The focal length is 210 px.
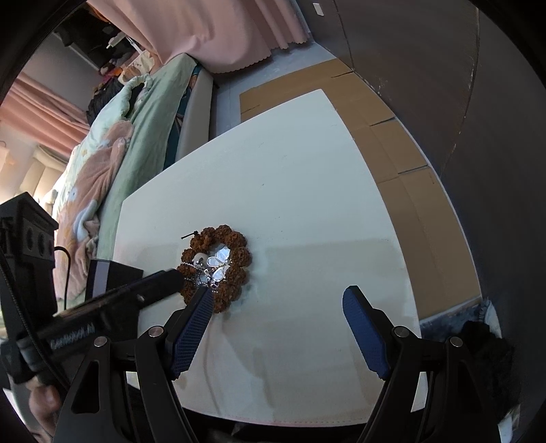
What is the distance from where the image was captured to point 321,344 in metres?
0.141

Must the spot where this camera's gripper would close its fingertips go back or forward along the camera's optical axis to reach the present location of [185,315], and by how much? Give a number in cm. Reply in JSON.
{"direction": "back", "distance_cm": 4.7}

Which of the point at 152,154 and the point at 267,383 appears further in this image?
the point at 152,154

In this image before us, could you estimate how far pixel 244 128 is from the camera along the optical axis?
258 mm

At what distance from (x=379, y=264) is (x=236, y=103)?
4.155 ft

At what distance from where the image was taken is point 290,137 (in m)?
0.218

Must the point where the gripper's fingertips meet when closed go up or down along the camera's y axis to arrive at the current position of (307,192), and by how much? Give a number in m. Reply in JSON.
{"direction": "up", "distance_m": 0.075}

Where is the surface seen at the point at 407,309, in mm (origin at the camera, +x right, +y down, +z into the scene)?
(93, 53, 121)

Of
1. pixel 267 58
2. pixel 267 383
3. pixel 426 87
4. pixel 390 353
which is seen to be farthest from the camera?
pixel 267 58

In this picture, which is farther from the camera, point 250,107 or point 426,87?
point 250,107

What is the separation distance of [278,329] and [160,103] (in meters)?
0.827

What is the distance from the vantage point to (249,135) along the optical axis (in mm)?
248

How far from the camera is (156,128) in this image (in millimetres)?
538

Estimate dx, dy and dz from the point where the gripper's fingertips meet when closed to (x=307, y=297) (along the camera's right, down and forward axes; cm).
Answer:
(2.3, 1.3, 2.9)

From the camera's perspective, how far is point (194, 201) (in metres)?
0.252

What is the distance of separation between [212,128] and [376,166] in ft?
2.854

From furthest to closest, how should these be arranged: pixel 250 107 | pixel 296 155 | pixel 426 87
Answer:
1. pixel 250 107
2. pixel 426 87
3. pixel 296 155

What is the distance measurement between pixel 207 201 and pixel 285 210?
10.5 centimetres

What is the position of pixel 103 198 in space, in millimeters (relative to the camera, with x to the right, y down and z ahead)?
(-481, -100, 432)

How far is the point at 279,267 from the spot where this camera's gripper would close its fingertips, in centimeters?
4.9

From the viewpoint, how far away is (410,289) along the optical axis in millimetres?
125

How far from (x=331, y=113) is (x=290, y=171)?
8.9cm

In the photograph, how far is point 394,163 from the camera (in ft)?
1.930

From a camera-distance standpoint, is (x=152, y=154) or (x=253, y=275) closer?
(x=253, y=275)

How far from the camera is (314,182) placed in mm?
187

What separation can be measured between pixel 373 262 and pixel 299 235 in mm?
66

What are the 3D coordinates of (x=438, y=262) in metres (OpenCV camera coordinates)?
(0.448, 0.078, 0.452)
